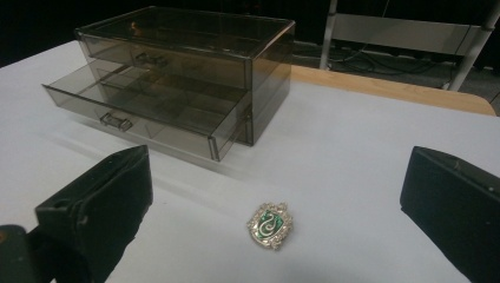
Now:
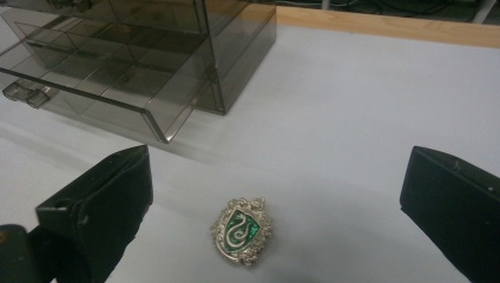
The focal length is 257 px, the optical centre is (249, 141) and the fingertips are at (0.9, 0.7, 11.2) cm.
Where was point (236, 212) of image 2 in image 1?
[266, 211]
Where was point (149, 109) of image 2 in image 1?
[214, 135]
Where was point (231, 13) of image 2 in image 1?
[265, 74]
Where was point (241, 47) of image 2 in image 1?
[267, 98]
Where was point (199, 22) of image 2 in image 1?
[246, 81]
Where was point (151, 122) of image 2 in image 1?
[213, 145]
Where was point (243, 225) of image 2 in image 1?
[272, 221]
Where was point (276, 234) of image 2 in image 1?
[294, 229]
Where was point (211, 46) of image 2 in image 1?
[251, 97]
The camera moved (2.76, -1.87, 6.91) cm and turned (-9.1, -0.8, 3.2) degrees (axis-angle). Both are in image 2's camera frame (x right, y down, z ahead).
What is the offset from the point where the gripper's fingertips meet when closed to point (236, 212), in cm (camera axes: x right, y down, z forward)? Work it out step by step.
Same point in image 1: (266, 211)
Lens distortion: small
With the camera's turn undone = (266, 211) rotated by (9.1, 0.8, -3.2) degrees = (272, 168)
Disparity in y = 168 − 212 = -44 px
Pixels from centre = 168 − 141 = 27 px
Depth = (focal length × move down − pixels from centre × move ahead) / disparity = (257 × (-1.87) − 27 × 6.91) / (-44) = (-480.59 − 186.57) / (-44) = -667.16 / (-44) = 15.2 cm
Right of the camera = (x − centre x) × depth / focal length = (236 − 249) × 15.2 / 257 = -0.8 cm
Down from the camera = (y − centre y) × depth / focal length = (212 − 141) × 15.2 / 257 = 4.2 cm
Offset = (right, down, depth) − fingertips = (-0.8, 4.2, 15.2) − (0.9, 0.7, 11.2) = (-1.7, 3.5, 4.0) cm
Between the fingers? no
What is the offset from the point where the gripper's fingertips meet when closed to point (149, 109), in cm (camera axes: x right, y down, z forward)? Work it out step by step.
Same point in image 1: (214, 135)
Lens distortion: small
With the camera's turn undone = (214, 135) rotated by (9.1, 0.8, -3.2) degrees = (216, 96)
Disparity in x = 216 − 149 = 67 px
Pixels from centre = 216 − 249 = -33 px
Depth = (focal length × move right − pixels from centre × move ahead) / disparity = (257 × 2.76 − (-33) × 6.91) / 67 = (709.32 − (-228.03)) / 67 = 937.35 / 67 = 14.0 cm
Right of the camera = (x − centre x) × depth / focal length = (149 − 249) × 14.0 / 257 = -5.4 cm
Down from the camera = (y − centre y) × depth / focal length = (109 − 141) × 14.0 / 257 = -1.7 cm
Offset = (right, down, depth) − fingertips = (-5.4, -1.7, 14.0) − (0.9, 0.7, 11.2) = (-6.3, -2.4, 2.8) cm
Between the fingers? no
